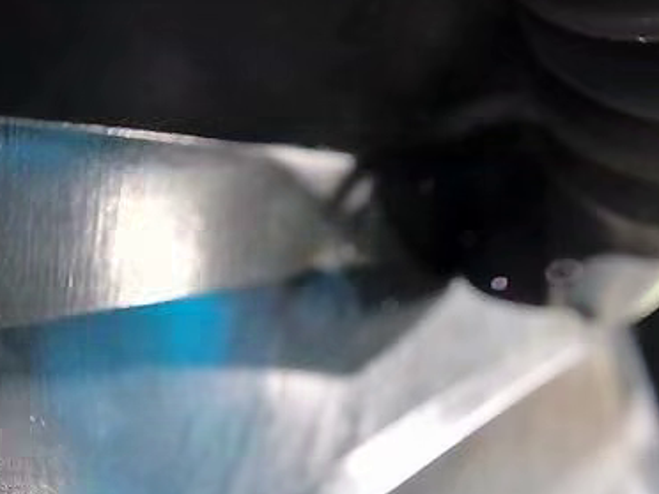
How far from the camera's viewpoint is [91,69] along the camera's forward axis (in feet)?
0.215

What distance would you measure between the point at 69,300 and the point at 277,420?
40 millimetres

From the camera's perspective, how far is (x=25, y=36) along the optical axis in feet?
0.191

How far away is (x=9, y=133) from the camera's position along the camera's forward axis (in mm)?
67

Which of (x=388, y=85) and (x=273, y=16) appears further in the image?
(x=388, y=85)

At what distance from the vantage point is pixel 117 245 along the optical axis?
74 mm

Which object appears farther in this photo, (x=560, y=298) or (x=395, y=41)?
(x=560, y=298)

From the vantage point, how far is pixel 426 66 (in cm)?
8.8

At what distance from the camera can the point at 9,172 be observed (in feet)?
0.215

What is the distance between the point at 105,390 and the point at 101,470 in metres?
0.011

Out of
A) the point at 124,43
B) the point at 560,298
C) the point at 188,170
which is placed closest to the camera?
the point at 124,43

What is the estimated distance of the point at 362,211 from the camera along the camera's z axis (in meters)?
0.115

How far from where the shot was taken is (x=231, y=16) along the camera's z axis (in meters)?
0.066

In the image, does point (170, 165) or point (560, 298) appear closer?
point (170, 165)

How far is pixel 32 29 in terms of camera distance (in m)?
0.058

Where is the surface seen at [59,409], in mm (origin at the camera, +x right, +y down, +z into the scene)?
(-34, 21, 64)

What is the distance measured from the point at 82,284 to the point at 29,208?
11 mm

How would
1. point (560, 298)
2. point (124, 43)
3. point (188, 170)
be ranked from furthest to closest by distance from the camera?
point (560, 298) → point (188, 170) → point (124, 43)

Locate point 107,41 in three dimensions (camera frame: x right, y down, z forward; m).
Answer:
(-0.025, -0.023, 0.063)

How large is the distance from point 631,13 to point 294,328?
0.207ft

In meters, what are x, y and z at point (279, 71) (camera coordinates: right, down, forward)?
(-0.007, -0.024, 0.079)

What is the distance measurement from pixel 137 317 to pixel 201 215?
0.020 meters
